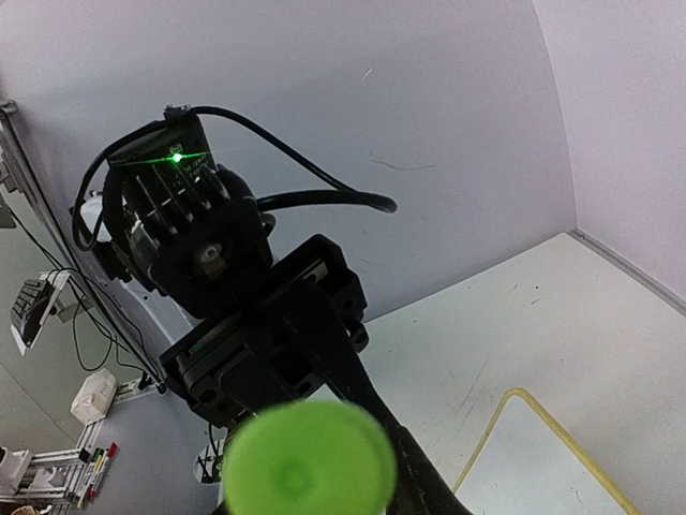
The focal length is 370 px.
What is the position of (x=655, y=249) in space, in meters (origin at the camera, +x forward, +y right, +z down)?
(0.491, 0.576, -0.016)

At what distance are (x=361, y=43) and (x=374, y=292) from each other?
487 millimetres

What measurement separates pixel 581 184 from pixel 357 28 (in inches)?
22.08

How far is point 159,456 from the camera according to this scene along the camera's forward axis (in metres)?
0.607

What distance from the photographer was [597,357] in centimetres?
44.6

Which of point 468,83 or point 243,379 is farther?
point 468,83

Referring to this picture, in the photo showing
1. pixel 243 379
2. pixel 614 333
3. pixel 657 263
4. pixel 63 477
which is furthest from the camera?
pixel 63 477

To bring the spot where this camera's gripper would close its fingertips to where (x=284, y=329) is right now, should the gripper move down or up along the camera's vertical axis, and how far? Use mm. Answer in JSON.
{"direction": "up", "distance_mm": 21}

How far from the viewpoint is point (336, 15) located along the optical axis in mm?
540

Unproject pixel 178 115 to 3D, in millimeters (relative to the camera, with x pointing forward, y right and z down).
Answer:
(186, -89, -81)

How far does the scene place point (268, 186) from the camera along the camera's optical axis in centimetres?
65.1

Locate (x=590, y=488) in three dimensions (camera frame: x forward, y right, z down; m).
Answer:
(0.178, 0.176, 0.159)

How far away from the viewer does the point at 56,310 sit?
2.333 feet

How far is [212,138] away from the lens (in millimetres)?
603

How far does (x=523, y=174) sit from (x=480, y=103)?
0.178 m

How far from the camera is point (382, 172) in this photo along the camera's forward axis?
66.3 cm

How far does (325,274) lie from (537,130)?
27.20 inches

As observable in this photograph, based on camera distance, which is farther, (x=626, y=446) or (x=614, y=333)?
(x=614, y=333)

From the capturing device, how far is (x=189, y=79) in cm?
55.4

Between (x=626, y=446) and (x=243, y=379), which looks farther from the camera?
(x=626, y=446)

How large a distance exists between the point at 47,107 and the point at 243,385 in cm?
73.5

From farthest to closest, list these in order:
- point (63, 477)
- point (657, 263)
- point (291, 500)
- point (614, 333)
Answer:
point (63, 477) → point (657, 263) → point (614, 333) → point (291, 500)

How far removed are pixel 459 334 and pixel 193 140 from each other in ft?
1.885

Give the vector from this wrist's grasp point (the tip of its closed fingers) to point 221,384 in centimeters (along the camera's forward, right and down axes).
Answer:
(4.3, -4.8, -0.1)

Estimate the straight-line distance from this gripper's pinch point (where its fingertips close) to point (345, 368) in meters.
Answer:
0.045

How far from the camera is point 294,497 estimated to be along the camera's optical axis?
0.063m

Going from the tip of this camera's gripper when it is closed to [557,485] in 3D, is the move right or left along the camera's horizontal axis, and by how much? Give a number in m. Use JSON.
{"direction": "right", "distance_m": 0.165}
